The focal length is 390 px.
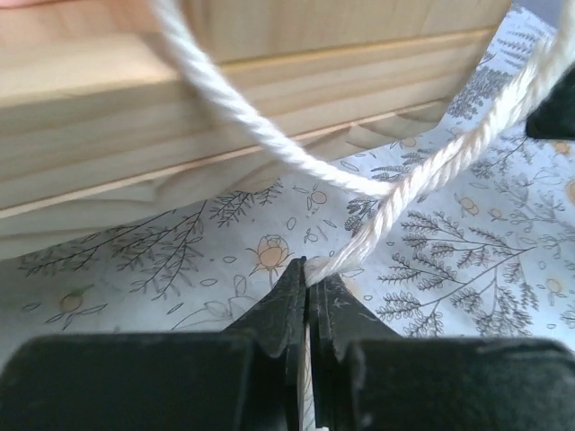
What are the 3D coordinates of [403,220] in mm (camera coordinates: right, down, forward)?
(70, 3, 225)

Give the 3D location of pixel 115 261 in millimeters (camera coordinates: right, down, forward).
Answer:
(-79, 21, 184)

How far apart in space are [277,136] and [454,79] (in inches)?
2.90

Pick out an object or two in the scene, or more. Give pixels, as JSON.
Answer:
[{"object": "cord", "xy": [438, 170]}]

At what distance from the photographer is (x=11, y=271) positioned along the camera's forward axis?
0.175m

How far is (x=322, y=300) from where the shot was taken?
0.097m

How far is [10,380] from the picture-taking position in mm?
33

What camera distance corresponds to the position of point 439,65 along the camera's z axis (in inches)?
4.52

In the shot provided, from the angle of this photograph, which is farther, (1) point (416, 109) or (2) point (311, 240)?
(2) point (311, 240)

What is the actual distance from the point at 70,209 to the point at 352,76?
0.075 meters

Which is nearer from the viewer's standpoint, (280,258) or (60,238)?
(60,238)

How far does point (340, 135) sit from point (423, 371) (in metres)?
0.095

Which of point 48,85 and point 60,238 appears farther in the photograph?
point 60,238

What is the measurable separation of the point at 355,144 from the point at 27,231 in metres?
0.092

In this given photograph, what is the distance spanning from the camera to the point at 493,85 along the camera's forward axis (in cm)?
33.1

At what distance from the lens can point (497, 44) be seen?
0.378 meters

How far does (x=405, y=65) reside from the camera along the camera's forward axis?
0.350 feet

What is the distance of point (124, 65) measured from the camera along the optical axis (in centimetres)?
7.4
